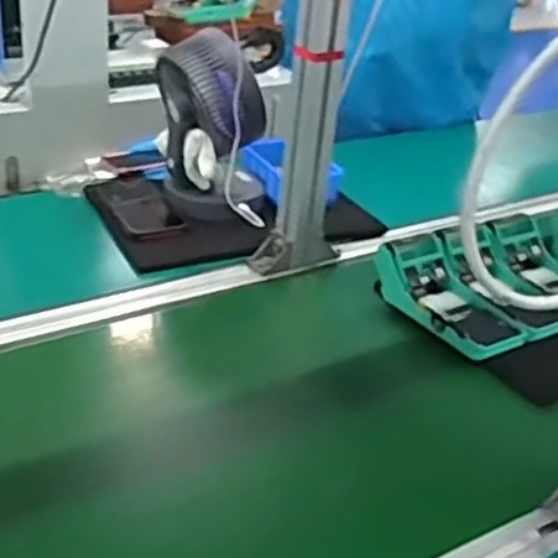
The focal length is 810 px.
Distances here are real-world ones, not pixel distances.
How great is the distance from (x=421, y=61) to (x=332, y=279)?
0.53 m

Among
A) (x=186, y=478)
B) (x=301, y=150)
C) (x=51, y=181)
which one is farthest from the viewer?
(x=51, y=181)

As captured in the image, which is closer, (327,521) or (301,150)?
(327,521)

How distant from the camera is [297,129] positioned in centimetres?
92.1

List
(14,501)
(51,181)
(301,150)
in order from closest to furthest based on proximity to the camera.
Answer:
(14,501) < (301,150) < (51,181)

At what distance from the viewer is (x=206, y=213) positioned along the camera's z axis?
1.04m

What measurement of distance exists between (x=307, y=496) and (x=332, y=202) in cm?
44.9

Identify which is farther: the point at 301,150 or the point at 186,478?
the point at 301,150

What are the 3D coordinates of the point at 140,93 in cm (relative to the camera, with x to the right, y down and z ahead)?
(-20.6, -27.5, 117.8)

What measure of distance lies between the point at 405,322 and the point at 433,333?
0.04m

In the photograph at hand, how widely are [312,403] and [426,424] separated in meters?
0.11

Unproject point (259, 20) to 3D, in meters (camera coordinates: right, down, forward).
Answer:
(-0.034, -0.432, 1.342)

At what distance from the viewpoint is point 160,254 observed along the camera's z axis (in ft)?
3.17

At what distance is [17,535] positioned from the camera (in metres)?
0.69

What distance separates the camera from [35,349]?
0.85 metres

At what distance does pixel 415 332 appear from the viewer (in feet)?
2.90

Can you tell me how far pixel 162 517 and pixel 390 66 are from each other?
89.2 centimetres

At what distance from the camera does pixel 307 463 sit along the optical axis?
79.4 centimetres

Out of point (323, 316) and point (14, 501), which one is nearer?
point (14, 501)

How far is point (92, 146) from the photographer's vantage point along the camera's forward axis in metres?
1.17

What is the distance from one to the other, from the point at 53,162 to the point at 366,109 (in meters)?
0.56

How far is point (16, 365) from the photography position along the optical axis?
2.741 feet

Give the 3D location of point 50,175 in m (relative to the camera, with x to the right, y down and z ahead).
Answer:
(-0.332, -0.151, 1.144)
